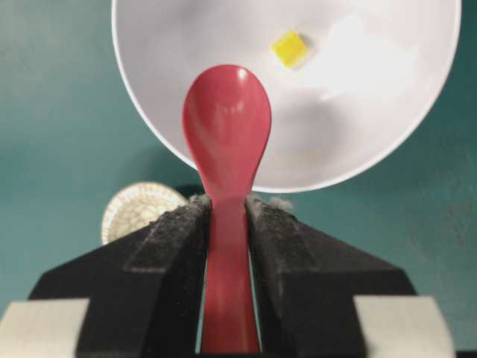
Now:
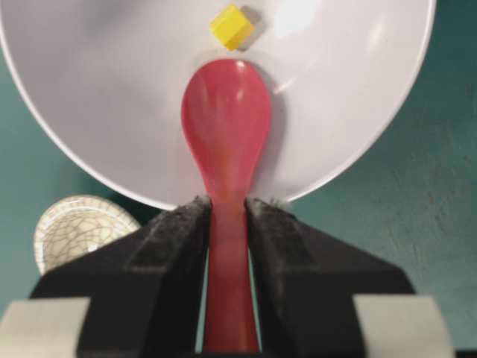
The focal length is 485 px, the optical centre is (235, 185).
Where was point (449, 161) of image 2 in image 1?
[467, 178]
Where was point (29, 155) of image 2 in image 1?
[104, 150]
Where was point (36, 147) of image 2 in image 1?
[110, 143]
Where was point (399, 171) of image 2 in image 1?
[423, 184]
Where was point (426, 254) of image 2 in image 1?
[444, 263]
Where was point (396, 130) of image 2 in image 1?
[422, 147]
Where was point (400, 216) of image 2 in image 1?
[422, 226]
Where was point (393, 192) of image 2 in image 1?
[417, 202]
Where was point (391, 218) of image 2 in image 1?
[414, 226]
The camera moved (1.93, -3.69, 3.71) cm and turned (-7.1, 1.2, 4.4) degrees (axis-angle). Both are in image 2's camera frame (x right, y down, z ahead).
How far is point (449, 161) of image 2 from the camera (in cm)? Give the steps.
Match in image 1: (467, 178)
Lens distortion: small
Corrected for the turn = (467, 178) rotated by (7.1, -1.2, -4.4) degrees = (454, 100)
Disparity in y = 100 - 161 = -61 px
Pixels from centre = 100 - 185 = -85 px
Depth = (focal length * move down - pixels from centre * move ahead) / disparity = (485 * (-3.69) - (-85) * 3.71) / (-61) = (-1789.65 - (-315.35)) / (-61) = -1474.3 / (-61) = 24.2 cm
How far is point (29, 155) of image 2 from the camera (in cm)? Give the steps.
Match in image 1: (104, 150)
Lens distortion: small
Corrected for the turn = (104, 150) rotated by (7.1, -1.2, -4.4) degrees = (86, 99)
Disparity in x = 86 - 29 = 57 px
Pixels from centre = 86 - 235 = -149 px
Depth = (focal length * move right - pixels from centre * move ahead) / disparity = (485 * 1.93 - (-149) * 3.71) / 57 = (936.05 - (-552.79)) / 57 = 1488.84 / 57 = 26.1 cm
